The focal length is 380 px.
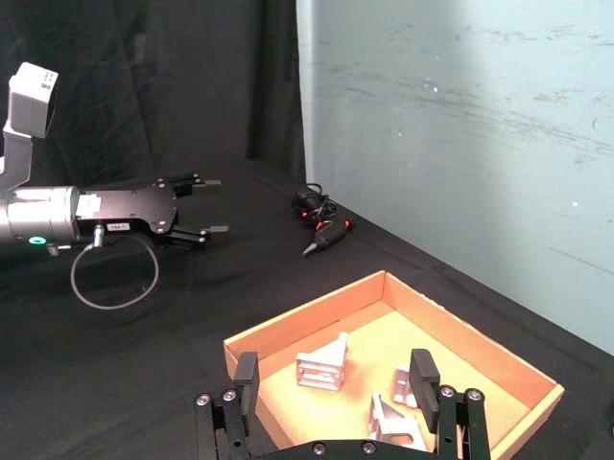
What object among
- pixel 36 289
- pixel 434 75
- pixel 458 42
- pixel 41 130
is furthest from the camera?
pixel 434 75

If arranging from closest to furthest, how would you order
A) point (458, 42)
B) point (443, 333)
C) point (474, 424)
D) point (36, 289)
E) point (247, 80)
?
point (474, 424) → point (443, 333) → point (36, 289) → point (458, 42) → point (247, 80)

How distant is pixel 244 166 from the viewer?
858 mm

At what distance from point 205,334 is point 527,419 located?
0.29 meters

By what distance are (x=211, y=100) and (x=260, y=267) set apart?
600 millimetres

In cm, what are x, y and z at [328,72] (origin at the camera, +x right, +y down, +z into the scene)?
(6.1, -43.6, 103.4)

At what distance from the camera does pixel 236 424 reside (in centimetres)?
12.3

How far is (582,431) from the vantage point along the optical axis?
12.00 inches

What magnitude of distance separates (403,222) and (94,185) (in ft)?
2.39

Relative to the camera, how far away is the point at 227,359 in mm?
334

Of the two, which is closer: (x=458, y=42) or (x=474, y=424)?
(x=474, y=424)

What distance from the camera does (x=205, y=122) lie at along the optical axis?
940 mm

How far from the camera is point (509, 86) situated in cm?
64.4

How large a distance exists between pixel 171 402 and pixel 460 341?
0.27 metres

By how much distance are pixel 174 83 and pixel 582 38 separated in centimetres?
79.1

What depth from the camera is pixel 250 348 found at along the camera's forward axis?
34.9 centimetres

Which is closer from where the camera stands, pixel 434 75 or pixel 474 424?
pixel 474 424

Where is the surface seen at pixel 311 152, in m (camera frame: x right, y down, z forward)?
(0.016, -0.248, 1.198)

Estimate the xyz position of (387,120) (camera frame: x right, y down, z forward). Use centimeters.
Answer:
(19.3, -26.5, 90.1)

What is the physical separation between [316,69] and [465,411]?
1.08 meters

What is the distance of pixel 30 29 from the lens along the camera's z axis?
27.95 inches

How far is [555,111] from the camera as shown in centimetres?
59.5

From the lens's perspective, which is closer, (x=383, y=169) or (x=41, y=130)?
(x=41, y=130)
